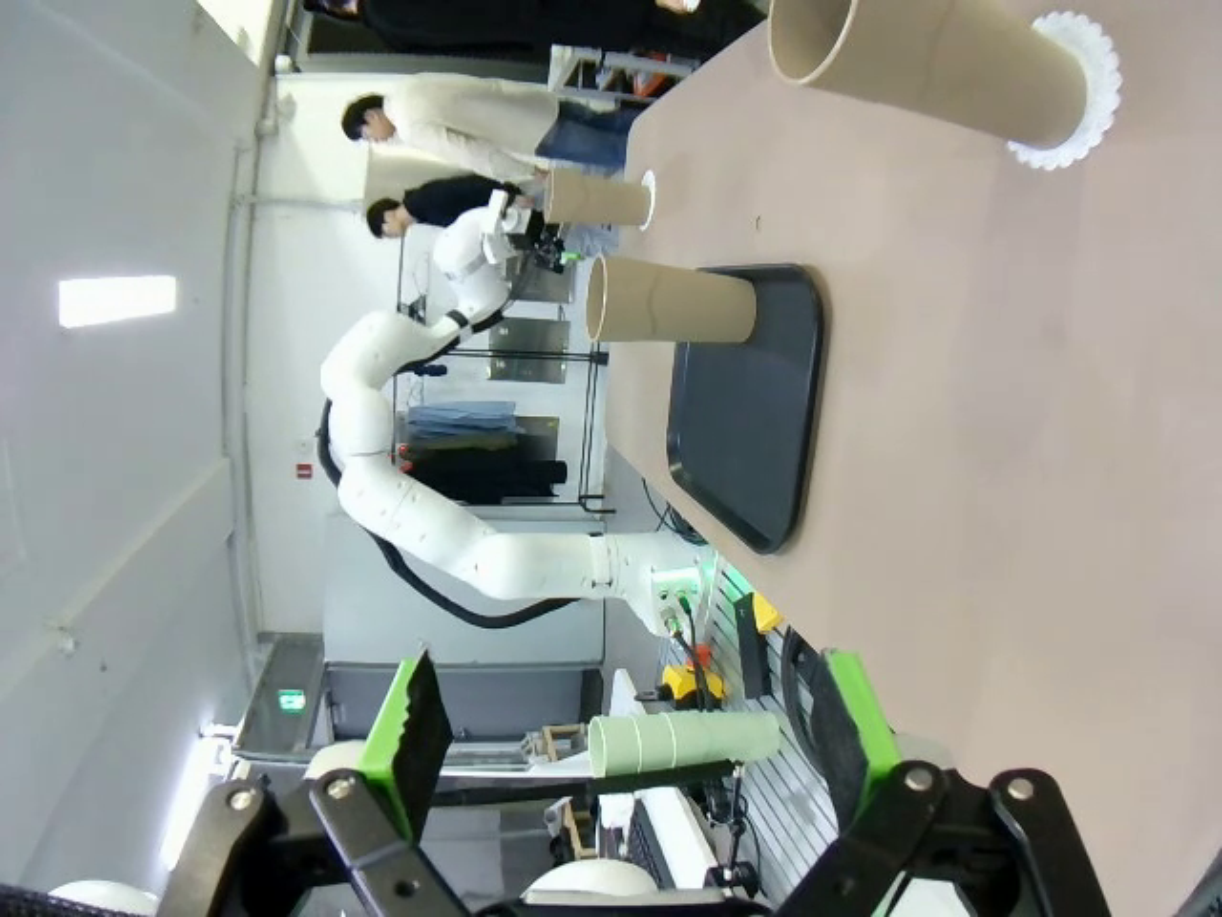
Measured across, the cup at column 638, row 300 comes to 7 cm.
